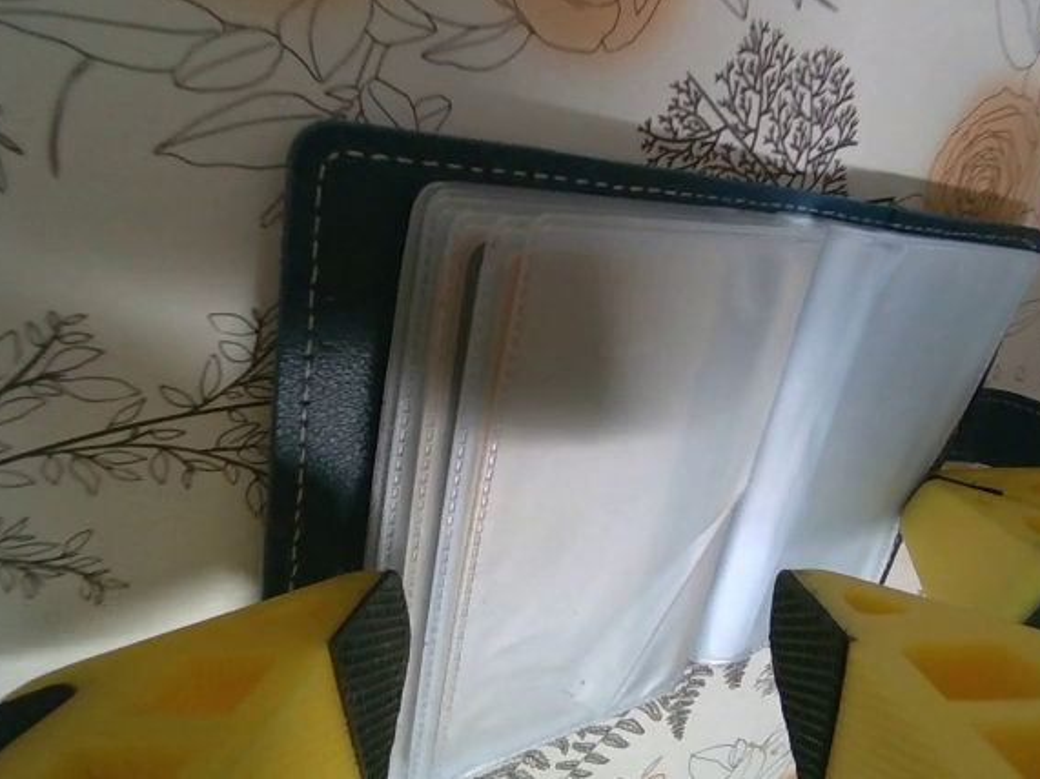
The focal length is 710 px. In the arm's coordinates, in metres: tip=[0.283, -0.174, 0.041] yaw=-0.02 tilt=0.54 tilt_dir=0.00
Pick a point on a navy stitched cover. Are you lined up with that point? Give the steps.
Navy stitched cover: at (325, 363)
Spot straight below the gripper: (547, 551)
Gap right in the picture ≈ -0.024 m
Gap up in the picture ≈ 0.034 m
Picture right, in the arm's axes = (cos(yaw), sin(yaw)) = (cos(-0.02), sin(-0.02)) = (1.000, -0.020)
Picture up, in the arm's axes = (-sin(yaw), cos(yaw)) = (0.020, 1.000)
Move = gap right · picture right + gap up · picture up = -0.024 · (1.000, -0.020) + 0.034 · (0.020, 1.000) = (-0.023, 0.034) m
Target = tip + move = (0.283, -0.174) + (-0.023, 0.034) = (0.260, -0.140) m
Length of the move = √((-0.023)² + 0.034²) = 0.041 m
Lined up (within 0.02 m)? 0.041 ≥ 0.02, so no
